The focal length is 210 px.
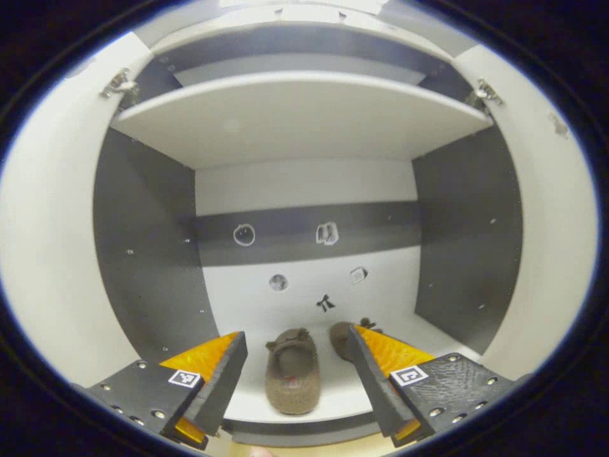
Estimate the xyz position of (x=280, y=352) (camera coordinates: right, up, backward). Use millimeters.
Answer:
(-36, -230, -272)

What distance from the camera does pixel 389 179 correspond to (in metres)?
0.425

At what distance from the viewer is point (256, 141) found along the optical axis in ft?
0.950

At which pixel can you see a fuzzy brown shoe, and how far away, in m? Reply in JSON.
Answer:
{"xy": [292, 379], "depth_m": 0.206}

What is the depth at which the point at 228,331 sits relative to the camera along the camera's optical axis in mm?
413

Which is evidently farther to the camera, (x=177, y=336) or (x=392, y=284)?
(x=392, y=284)

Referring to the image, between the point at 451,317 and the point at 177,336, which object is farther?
the point at 451,317

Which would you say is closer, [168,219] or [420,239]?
[168,219]

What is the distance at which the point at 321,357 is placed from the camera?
0.339 m

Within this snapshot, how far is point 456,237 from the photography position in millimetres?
330

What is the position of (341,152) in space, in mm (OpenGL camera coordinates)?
(75, 172, -372)

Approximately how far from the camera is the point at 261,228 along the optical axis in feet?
1.320

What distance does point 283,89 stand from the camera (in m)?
0.164

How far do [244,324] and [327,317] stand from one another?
0.197 m

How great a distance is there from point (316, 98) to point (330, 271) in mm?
367

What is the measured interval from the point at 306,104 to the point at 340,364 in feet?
1.585

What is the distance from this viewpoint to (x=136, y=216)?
0.190 meters

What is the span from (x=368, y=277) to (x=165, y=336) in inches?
16.67

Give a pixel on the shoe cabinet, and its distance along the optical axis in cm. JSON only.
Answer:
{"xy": [290, 120], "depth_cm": 23.8}
